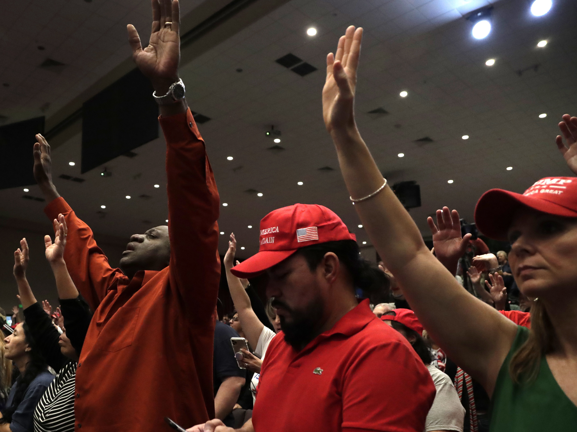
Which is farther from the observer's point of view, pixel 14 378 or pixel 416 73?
pixel 416 73

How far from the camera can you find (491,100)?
8703mm

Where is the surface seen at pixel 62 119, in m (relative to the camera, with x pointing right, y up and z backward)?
(-4.44, 1.90, -9.54)

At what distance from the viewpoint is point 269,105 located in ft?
29.1

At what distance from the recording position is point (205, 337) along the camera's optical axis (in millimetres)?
1658

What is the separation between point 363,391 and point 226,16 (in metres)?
6.51

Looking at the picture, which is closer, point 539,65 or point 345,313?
point 345,313

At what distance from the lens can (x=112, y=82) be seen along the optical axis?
27.6 feet

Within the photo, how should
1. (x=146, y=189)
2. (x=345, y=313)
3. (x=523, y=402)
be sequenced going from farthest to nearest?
1. (x=146, y=189)
2. (x=345, y=313)
3. (x=523, y=402)

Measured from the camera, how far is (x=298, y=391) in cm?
122

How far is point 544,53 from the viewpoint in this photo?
7391mm

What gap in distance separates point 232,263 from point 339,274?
1.78 meters

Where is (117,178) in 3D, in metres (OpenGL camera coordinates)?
(-4.34, 0.96, -12.31)

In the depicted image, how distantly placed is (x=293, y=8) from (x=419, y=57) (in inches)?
89.4

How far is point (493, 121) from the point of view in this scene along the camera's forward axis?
9.42 metres

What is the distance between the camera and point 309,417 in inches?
45.3

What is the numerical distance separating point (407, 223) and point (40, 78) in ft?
28.2

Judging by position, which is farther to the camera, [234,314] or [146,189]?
[146,189]

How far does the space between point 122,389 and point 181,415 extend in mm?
203

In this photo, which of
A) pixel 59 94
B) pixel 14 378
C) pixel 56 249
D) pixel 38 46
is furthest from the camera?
pixel 59 94

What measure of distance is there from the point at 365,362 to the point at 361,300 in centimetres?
33

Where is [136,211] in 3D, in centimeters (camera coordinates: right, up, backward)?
(-478, 15, -1526)

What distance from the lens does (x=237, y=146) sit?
10570mm
